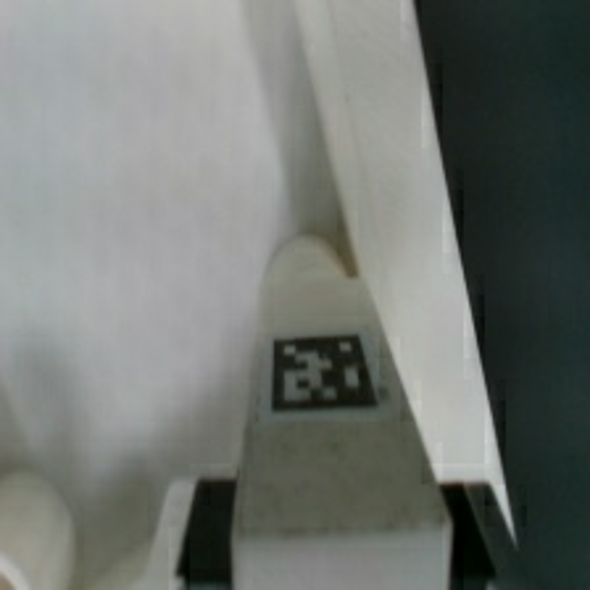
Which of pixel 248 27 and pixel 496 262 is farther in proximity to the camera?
pixel 496 262

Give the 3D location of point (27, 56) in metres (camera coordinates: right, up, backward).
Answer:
(-0.081, 0.039, -0.124)

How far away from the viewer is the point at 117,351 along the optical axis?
5.36 inches

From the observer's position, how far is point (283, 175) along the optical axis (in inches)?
5.09

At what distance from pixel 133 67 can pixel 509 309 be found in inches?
5.22

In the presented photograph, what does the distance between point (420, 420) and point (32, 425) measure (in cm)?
12.6

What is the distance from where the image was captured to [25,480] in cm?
14.1

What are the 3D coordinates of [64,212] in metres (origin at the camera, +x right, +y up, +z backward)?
(-0.073, 0.014, -0.130)

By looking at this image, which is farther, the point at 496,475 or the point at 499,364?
the point at 499,364

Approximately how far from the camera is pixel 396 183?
10.9cm

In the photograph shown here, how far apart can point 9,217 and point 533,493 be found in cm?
19.1

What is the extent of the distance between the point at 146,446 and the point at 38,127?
2.57 inches

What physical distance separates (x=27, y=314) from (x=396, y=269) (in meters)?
0.116

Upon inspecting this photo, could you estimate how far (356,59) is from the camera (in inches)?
4.08

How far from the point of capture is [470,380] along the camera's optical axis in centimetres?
11.8

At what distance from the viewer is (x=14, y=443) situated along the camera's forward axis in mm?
141

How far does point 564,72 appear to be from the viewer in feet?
0.440

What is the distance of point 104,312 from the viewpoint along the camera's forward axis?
0.134 m

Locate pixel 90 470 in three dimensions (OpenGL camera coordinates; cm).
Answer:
(-7.1, -3.4, -14.2)

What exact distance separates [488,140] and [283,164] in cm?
6.8
